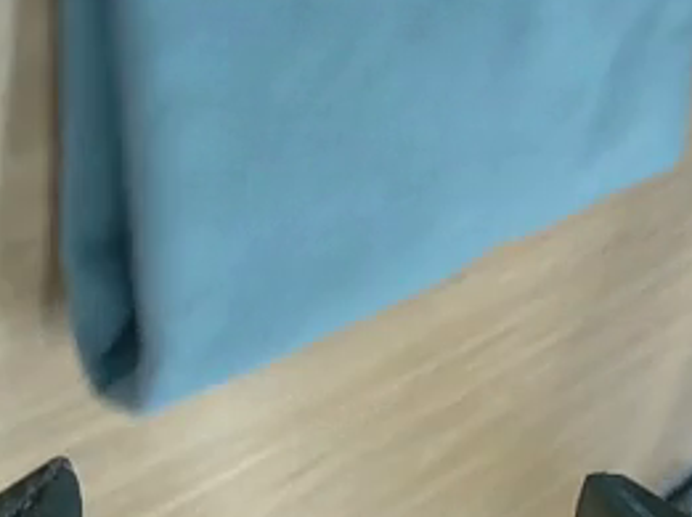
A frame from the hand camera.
- depth from camera for the point at [171, 425]
I need it in millimeters.
= 260
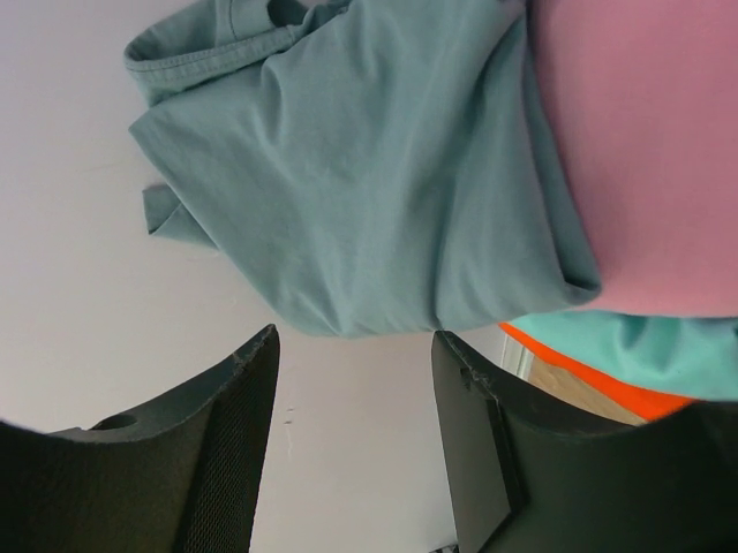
- depth from camera for the point at [635, 184]
I need it in millimeters.
= 144
